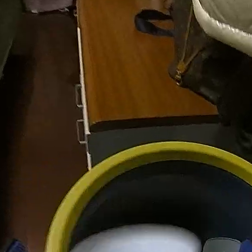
Operator: In the actual world, pixel 148,136 is how far from pixel 23,167?
Robot: Around 83.8 cm
Operator: Distance of pixel 14,24 from the lens?
Robot: Around 153.3 cm
Operator: What is the Euclidean distance between pixel 78,185 and pixel 190,179?
Robot: Around 12.5 cm
Operator: Now determine: pixel 57,237 or pixel 190,179, which is farther from the camera?
Robot: Pixel 190,179
Operator: Need depth of pixel 132,90 from the camera.
Robot: Around 55.1 cm
Operator: Say the depth of pixel 148,136.
Robot: Around 48.0 cm
Operator: Out of pixel 23,167 and pixel 78,185, which is closer in?
Robot: Pixel 78,185
